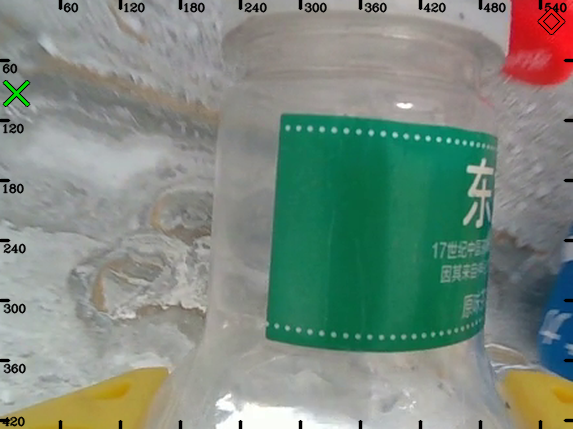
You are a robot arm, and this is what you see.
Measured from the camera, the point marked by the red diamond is 116 millimetres away.
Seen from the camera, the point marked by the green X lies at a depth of 146 millimetres.
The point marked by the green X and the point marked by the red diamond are 141 millimetres apart.
